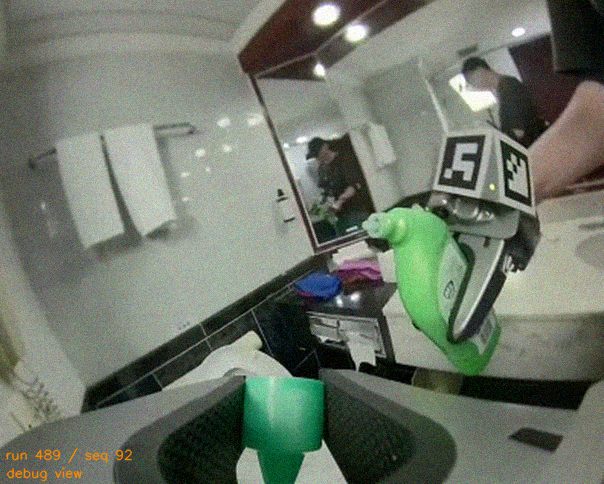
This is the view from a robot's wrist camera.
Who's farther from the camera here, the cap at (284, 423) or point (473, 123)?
Point (473, 123).
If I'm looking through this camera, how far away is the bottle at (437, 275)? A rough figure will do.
Approx. 18 centimetres.
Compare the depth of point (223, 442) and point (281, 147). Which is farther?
Point (281, 147).
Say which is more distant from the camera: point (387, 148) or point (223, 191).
Point (387, 148).
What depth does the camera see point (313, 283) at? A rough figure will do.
Approx. 95 centimetres.
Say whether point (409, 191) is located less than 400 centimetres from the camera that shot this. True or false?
True.
